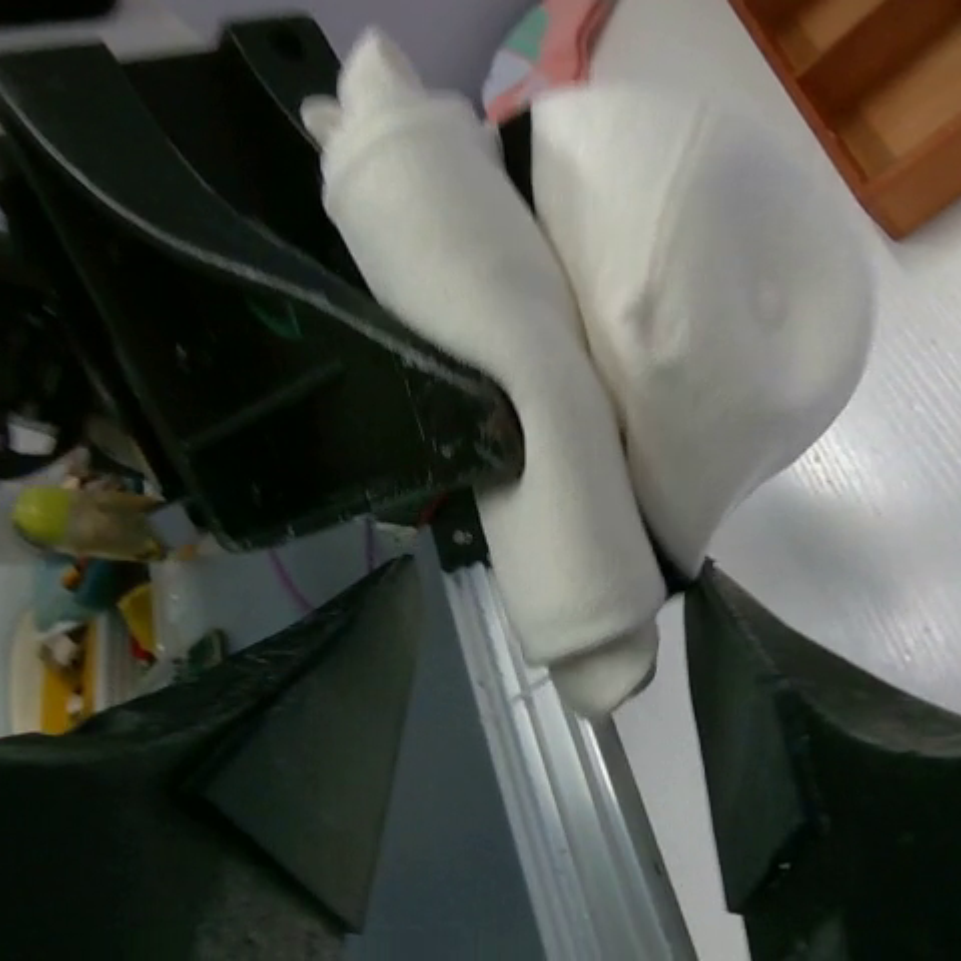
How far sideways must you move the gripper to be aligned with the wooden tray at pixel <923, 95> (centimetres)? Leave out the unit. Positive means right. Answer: 18.3
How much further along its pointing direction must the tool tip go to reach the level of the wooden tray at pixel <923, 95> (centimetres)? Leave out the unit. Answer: 33.2
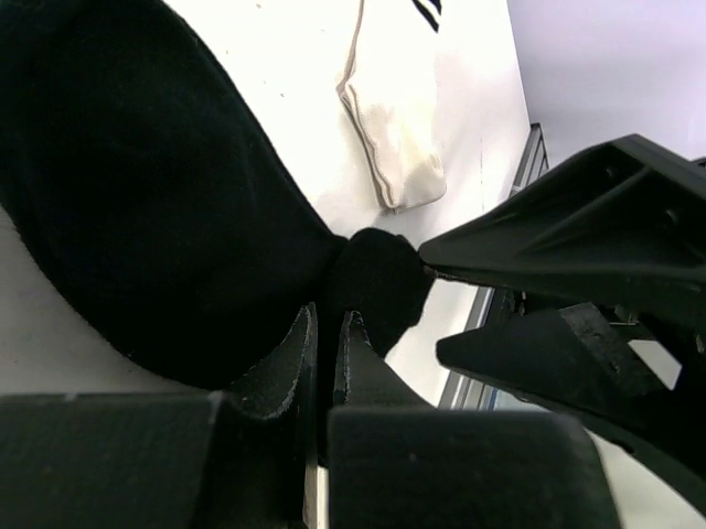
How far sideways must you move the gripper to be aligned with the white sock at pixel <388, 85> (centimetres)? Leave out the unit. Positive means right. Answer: 2.3
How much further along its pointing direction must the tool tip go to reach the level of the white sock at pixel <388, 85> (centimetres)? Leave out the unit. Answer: 13.2
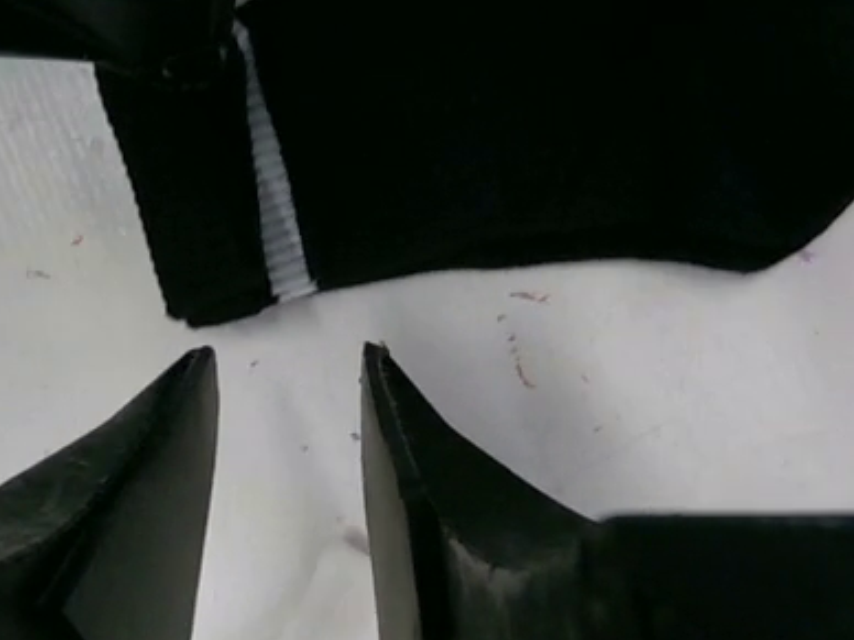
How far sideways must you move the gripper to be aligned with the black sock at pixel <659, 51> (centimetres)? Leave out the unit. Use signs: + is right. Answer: 7.9
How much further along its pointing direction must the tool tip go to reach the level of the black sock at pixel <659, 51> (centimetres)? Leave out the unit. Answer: 7.5
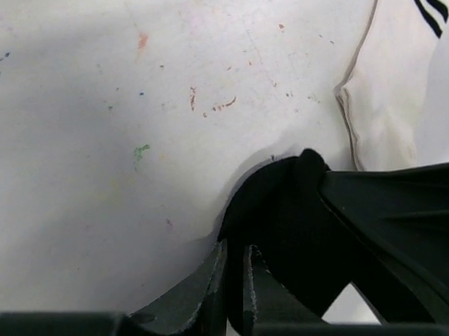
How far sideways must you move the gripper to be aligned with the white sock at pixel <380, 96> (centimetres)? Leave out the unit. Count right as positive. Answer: 8.4
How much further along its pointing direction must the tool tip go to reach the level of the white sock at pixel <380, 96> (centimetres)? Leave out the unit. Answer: 11.4
